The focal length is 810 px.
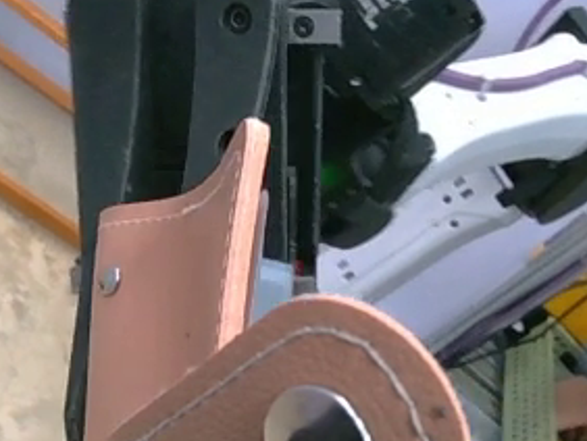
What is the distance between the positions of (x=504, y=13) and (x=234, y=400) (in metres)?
0.770

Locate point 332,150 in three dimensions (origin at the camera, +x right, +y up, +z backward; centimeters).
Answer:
(1.6, 2.9, -35.2)

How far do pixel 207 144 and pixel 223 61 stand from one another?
0.87 inches

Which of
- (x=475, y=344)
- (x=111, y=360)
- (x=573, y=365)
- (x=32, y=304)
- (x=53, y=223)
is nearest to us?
(x=111, y=360)

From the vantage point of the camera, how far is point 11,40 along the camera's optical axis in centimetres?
85.0

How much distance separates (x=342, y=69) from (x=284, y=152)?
0.084 meters

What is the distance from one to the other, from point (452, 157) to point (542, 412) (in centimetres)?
70.8

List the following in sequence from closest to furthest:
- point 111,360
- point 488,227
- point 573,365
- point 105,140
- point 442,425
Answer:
point 442,425 → point 111,360 → point 105,140 → point 488,227 → point 573,365

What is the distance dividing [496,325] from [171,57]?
0.783 metres

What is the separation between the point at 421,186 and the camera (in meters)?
0.427

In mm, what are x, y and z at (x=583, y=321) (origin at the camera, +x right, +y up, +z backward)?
(436, -152, -1220)

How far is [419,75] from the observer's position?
31.2 cm

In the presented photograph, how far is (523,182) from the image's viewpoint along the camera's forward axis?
565 mm

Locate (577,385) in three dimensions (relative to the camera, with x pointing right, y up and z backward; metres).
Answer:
(0.383, -0.223, -1.084)

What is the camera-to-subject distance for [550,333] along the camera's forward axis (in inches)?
45.53

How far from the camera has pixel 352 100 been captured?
0.317 m

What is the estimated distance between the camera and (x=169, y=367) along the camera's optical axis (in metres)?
0.154

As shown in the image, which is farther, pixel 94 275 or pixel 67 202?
pixel 67 202

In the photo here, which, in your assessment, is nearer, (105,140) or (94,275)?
(94,275)

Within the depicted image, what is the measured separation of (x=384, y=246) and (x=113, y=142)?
0.409 m

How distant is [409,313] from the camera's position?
997 millimetres

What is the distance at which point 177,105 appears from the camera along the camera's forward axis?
0.766 feet

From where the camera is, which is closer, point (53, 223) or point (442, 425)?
point (442, 425)
